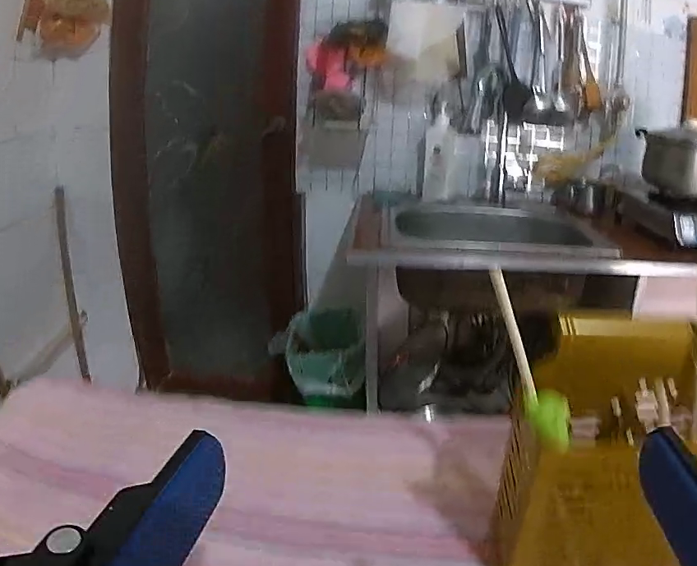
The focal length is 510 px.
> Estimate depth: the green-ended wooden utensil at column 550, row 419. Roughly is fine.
roughly 0.2 m
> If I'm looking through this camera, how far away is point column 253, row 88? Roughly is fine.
roughly 1.4 m
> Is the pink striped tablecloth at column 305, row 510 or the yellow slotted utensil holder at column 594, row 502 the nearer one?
the yellow slotted utensil holder
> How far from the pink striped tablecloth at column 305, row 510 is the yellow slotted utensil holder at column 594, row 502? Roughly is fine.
roughly 0.2 m
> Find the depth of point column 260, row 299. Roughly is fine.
roughly 1.7 m
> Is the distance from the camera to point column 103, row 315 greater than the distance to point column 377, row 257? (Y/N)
Y
